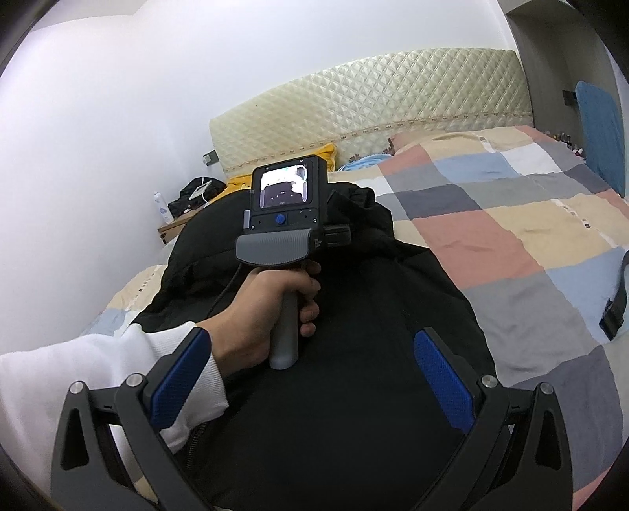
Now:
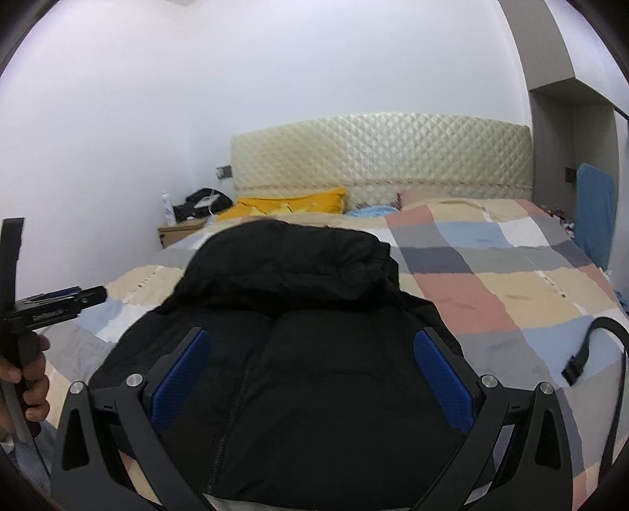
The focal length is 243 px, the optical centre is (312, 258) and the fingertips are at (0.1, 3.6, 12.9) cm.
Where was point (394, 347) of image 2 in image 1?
[387, 310]
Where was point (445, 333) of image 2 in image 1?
[449, 287]
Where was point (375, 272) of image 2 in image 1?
[358, 222]
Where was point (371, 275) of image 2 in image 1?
[355, 226]
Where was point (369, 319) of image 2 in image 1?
[360, 279]
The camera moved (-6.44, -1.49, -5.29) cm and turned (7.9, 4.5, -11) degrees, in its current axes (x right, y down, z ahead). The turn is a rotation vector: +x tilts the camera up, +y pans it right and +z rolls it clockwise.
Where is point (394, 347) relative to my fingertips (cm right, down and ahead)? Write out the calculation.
In image 1: (387, 310)
Lens distortion: too large to triangulate
Estimated depth ~ 30.2 cm
Right of the camera ~ 11.2 cm
Down from the camera ~ 12.1 cm
From the fingertips = (right, down, depth) - fingertips = (11.2, 12.1, 30.2) - (0.1, 3.6, 12.9) = (11.1, 8.5, 17.3) cm
Between the fingers? no
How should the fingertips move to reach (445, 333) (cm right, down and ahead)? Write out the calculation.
In image 1: (449, 287)
Lens distortion: too large to triangulate
Estimated depth ~ 28.6 cm
Right of the camera ~ 18.3 cm
Down from the camera ~ 10.4 cm
From the fingertips = (right, down, depth) - fingertips = (18.3, 10.4, 28.6) - (0.1, 3.6, 12.9) = (18.2, 6.8, 15.7) cm
Between the fingers? no
